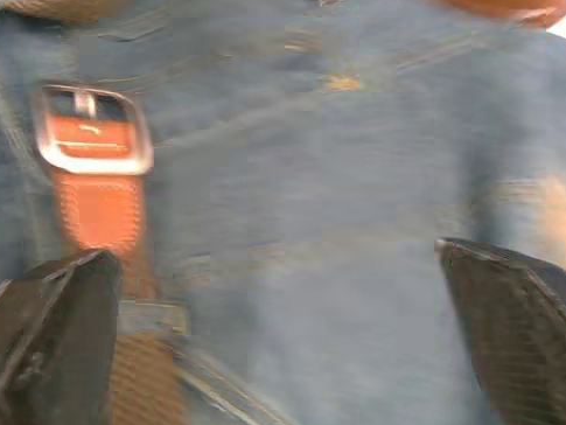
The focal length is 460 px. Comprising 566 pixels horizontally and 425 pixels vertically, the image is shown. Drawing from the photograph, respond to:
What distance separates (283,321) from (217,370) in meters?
0.037

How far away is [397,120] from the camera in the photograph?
25.8 cm

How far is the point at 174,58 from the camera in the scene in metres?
0.232

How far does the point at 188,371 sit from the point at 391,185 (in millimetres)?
139

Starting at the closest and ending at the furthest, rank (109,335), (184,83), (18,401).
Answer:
(18,401)
(109,335)
(184,83)

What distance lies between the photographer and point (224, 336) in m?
0.196

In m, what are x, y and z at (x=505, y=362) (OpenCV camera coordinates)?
(0.038, 0.026, 0.081)

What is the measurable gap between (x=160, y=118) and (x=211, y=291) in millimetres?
88

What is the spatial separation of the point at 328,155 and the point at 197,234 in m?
0.080

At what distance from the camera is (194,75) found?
233mm

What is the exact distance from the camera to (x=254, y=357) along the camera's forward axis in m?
0.197

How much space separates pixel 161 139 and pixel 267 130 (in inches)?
2.13

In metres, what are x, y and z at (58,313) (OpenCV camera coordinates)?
(-0.034, 0.015, 0.066)

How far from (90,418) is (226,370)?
0.122 m

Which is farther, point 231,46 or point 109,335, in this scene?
point 231,46

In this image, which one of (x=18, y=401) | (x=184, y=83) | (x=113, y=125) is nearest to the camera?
(x=18, y=401)

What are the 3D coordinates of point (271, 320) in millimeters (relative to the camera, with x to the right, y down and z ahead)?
(-6, 48, 206)

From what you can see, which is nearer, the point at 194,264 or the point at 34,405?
the point at 34,405

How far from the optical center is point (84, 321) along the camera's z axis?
7.5 centimetres

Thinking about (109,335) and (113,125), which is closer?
(109,335)

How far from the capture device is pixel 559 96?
29.8 centimetres

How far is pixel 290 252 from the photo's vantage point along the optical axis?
21.9 centimetres

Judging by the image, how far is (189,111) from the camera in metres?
0.227
